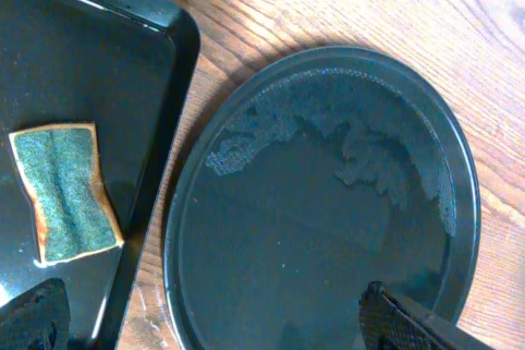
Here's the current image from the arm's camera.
Question: Camera's-eye view: which sideways move, left or right, would carry the gripper clear of the green sponge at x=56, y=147?
Answer: right

Question: If I nudge the green sponge horizontally to decrease its separation from the gripper, does it move right or left?
Answer: right

